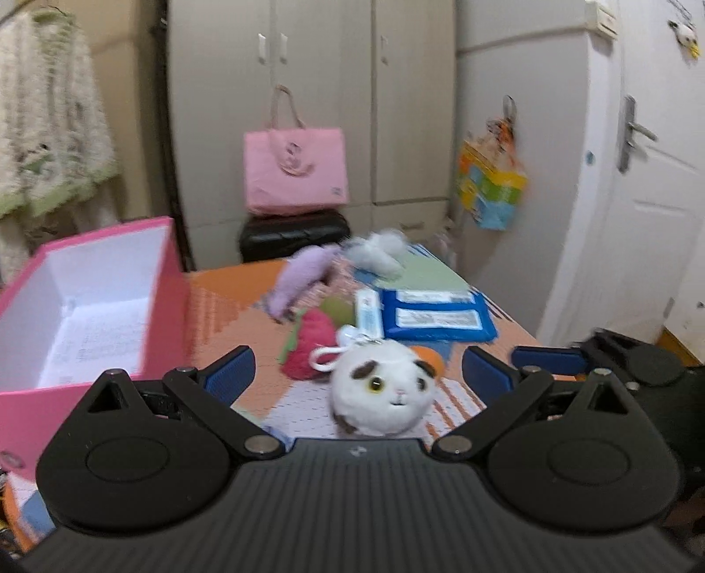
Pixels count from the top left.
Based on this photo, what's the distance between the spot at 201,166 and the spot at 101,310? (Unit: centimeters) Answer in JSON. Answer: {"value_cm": 74.8}
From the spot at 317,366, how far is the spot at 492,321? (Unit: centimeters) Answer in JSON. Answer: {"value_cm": 22.0}
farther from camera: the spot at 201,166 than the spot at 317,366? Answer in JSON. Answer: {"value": true}
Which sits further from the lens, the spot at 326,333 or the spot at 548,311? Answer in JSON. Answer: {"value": "spot at 548,311"}
